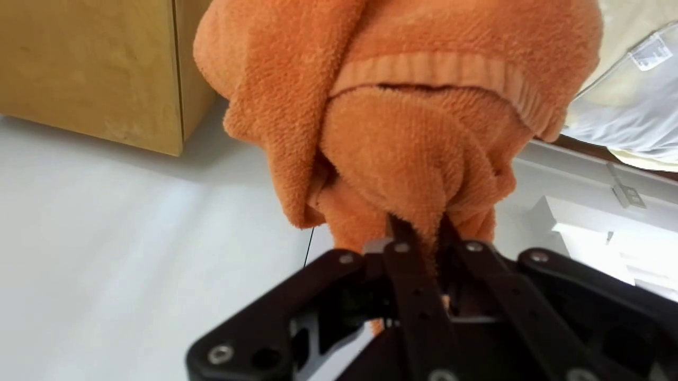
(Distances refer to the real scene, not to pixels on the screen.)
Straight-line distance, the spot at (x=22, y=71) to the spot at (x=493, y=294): 103.4 cm.
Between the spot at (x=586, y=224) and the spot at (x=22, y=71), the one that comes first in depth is the spot at (x=22, y=71).
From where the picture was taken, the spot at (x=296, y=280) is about 11.0 cm away.
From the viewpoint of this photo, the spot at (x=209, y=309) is 73.3 cm away.
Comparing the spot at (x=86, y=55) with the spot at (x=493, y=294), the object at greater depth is the spot at (x=86, y=55).
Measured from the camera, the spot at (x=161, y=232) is 81.0 cm away.
